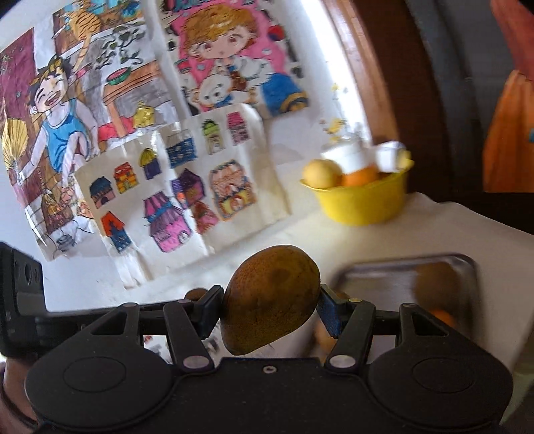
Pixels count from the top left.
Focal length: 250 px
breadth of the yellow fruit at (322, 173) = 0.068m
further back: the large brown fruit at (271, 297) or the yellow fruit at (322, 173) = the yellow fruit
